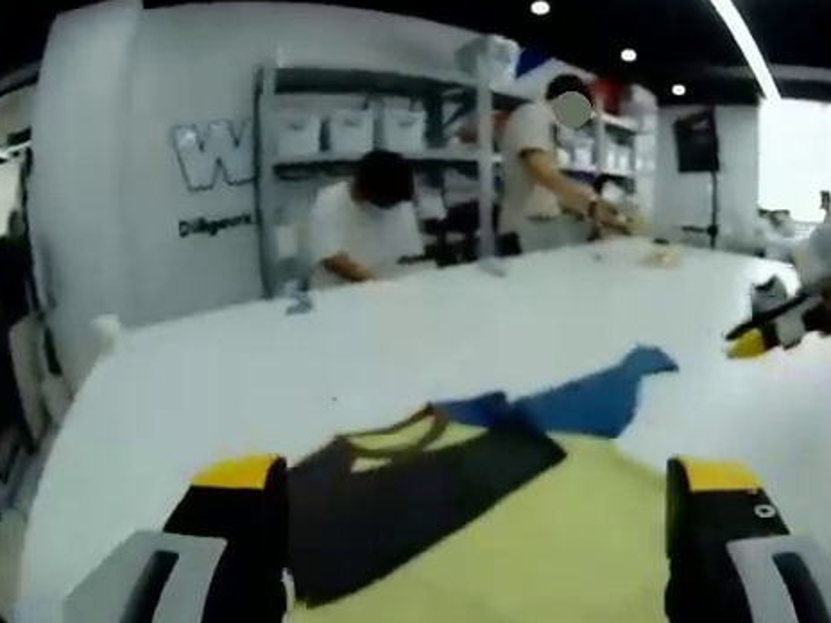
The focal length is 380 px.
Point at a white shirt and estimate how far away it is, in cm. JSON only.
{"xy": [376, 237], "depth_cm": 142.5}
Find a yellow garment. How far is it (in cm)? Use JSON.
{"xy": [527, 618], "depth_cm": 19.3}
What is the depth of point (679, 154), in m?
2.062
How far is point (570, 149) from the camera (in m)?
3.275
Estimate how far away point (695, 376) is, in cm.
52.0
